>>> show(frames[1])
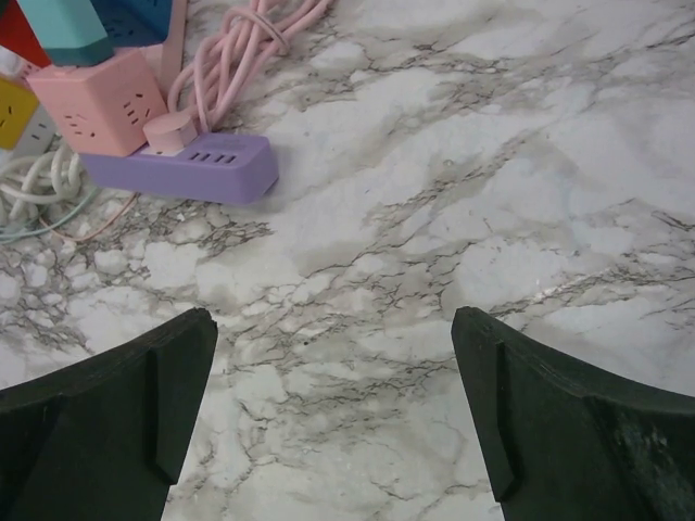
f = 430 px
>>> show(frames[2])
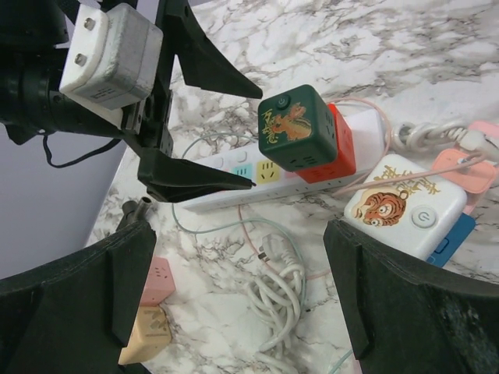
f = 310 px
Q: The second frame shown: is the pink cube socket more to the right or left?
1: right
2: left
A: 2
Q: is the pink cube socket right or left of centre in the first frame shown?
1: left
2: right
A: 1
